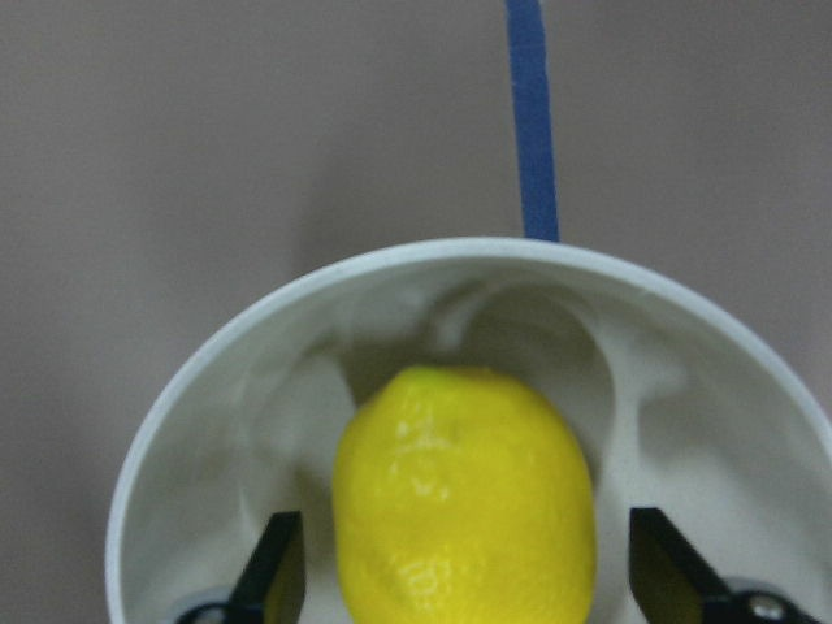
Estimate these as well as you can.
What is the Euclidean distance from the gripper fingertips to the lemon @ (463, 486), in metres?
0.029 metres.
